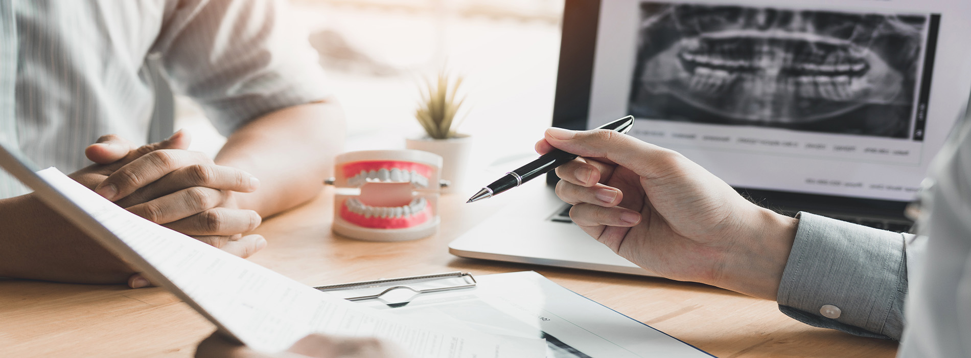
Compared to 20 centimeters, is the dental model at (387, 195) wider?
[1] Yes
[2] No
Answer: 2
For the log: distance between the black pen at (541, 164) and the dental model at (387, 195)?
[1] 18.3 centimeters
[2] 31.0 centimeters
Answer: 1
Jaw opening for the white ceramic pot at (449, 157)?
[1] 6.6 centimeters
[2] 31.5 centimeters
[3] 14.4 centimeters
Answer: 1
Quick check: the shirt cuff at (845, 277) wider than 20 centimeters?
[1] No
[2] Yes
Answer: 1
